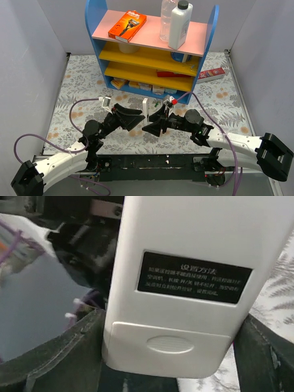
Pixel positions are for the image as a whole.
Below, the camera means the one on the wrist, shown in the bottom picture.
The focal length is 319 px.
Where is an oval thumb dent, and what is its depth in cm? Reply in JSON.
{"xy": [169, 340], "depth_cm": 12.8}
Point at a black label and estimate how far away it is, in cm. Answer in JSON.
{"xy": [193, 276], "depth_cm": 11.3}
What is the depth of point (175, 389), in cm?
35.8
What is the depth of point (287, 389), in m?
0.081
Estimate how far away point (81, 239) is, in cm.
38.9
